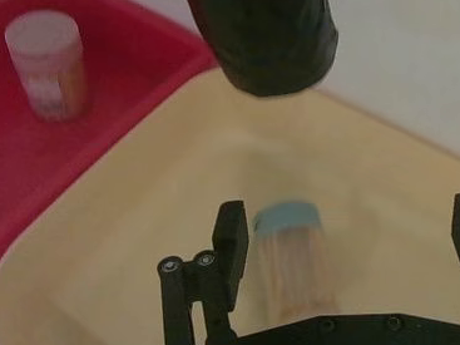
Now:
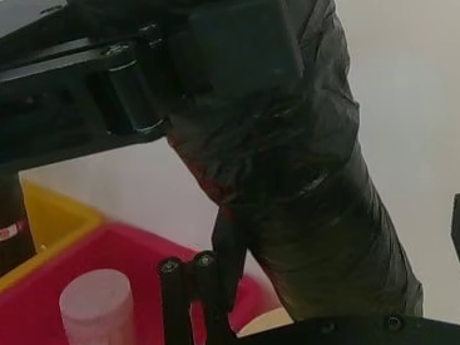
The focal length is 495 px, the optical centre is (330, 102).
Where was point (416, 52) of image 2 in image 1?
out of view
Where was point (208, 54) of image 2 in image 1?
moved
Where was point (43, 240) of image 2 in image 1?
out of view
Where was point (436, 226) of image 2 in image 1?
[391, 4]
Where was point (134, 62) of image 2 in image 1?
moved
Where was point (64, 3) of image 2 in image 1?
moved
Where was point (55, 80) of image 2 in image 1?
moved
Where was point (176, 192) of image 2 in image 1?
out of view
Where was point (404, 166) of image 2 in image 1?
out of view
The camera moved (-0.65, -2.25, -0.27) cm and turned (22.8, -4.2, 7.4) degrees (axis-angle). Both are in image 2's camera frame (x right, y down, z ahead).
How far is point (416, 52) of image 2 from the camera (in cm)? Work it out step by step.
In image 1: out of view, so can't triangulate
Depth ≈ 29.5 cm
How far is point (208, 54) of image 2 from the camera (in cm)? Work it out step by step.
In image 1: it moved, so can't triangulate
Depth ≈ 10.9 cm
